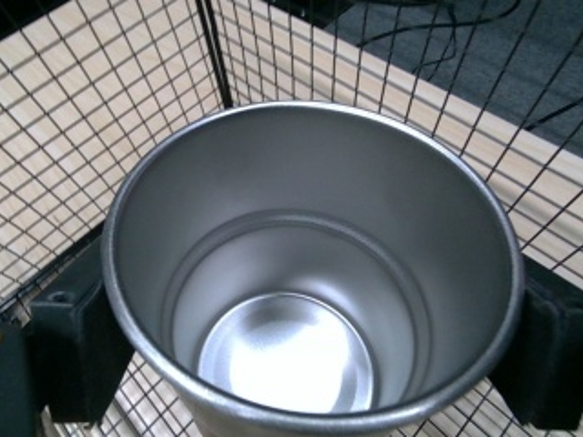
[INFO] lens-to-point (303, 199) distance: 0.108 m
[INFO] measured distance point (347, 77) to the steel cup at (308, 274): 0.227 m
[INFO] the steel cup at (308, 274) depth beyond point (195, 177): 0.038 m
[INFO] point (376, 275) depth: 0.109 m
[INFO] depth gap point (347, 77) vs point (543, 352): 0.249 m
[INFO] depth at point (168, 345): 0.088 m
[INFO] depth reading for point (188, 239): 0.097 m
